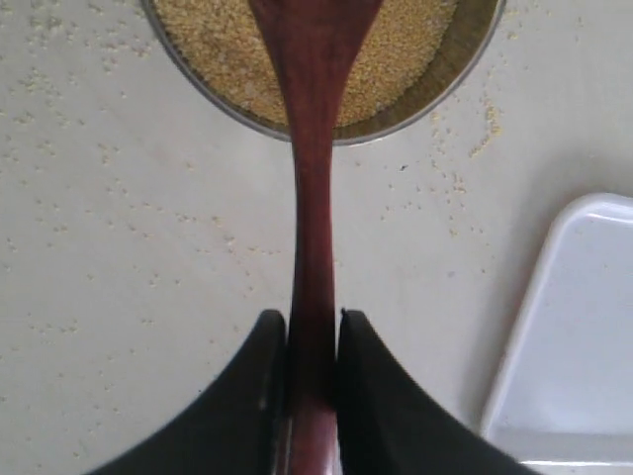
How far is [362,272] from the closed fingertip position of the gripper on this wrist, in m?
0.164

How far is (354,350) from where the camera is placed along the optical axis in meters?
0.095

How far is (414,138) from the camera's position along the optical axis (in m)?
0.264

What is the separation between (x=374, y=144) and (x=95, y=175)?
139mm

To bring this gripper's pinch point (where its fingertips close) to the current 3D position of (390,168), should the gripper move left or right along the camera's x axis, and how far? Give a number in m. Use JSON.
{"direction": "right", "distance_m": 0.042}

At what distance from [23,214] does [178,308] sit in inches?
3.40

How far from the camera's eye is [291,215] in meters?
0.260

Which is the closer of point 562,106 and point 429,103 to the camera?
point 429,103

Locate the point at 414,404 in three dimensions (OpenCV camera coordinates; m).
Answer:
(0.016, 0.030, 0.078)

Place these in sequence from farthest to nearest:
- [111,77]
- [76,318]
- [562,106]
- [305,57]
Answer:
[562,106]
[76,318]
[111,77]
[305,57]

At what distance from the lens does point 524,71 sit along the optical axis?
26.9 cm

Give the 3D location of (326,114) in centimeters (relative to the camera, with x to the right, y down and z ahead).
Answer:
(0.3, -2.4, 11.4)

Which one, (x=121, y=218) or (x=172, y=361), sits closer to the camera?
(x=121, y=218)

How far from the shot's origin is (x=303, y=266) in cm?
10.7

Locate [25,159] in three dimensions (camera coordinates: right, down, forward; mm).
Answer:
(-130, -26, 222)

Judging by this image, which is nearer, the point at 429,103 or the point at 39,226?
the point at 429,103

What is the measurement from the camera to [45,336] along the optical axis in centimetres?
24.9

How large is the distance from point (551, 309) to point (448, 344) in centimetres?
7.2

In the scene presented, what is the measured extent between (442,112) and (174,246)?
0.521ft

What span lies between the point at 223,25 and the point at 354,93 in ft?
0.188

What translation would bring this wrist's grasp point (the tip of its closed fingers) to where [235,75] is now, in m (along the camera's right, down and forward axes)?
(-0.029, -0.085, 0.066)

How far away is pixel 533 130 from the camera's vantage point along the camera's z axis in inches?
11.05

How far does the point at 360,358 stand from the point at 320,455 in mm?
23

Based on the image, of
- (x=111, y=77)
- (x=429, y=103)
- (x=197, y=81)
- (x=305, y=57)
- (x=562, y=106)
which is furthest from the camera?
(x=562, y=106)

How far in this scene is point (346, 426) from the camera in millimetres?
96

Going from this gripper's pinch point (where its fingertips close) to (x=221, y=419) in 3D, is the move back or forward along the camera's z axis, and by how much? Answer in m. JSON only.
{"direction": "back", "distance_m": 0.048}

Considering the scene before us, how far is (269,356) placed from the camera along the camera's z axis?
0.302ft
